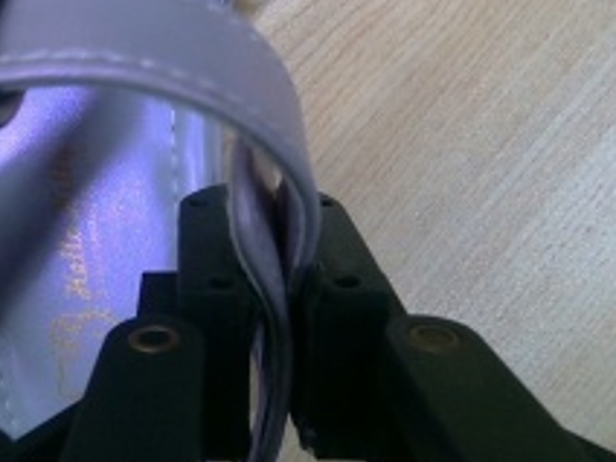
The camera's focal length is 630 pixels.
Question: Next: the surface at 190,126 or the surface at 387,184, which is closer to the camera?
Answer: the surface at 190,126

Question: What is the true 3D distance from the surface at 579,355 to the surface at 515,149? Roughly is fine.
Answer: 2 inches

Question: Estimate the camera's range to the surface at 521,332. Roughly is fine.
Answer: 6 inches

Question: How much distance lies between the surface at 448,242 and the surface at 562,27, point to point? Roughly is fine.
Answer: 2 inches

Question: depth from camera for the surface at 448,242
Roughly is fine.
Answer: 5 inches

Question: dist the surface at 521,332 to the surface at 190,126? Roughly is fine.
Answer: 3 inches

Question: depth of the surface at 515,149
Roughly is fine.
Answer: 5 inches

